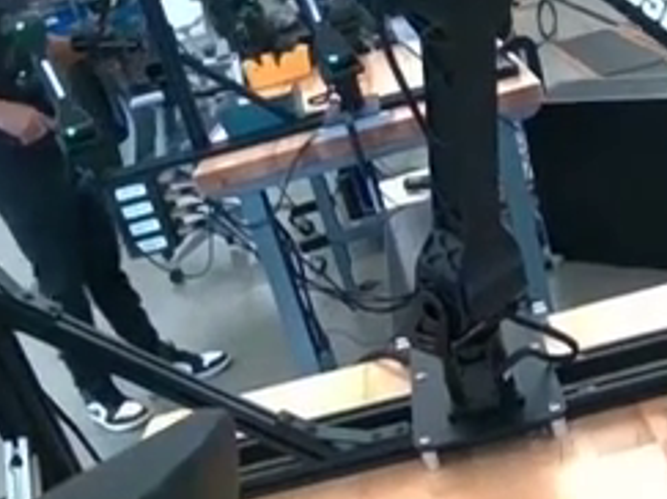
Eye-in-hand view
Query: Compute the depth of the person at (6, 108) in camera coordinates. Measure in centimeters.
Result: Approx. 229.8 cm.
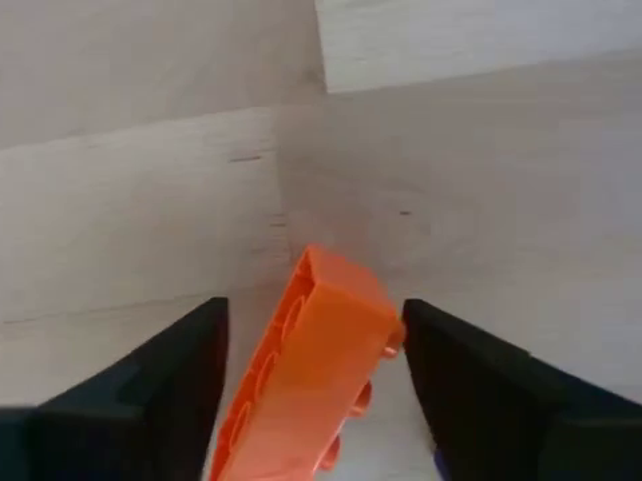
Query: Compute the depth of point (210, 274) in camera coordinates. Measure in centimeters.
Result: Approx. 12.0 cm.
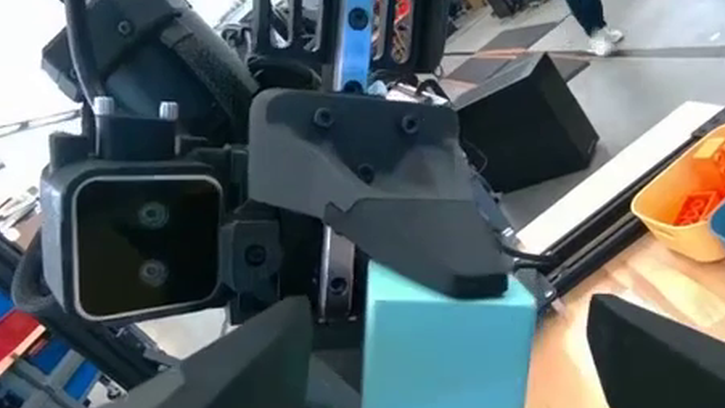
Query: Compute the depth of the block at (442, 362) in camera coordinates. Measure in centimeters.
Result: Approx. 10.8 cm.
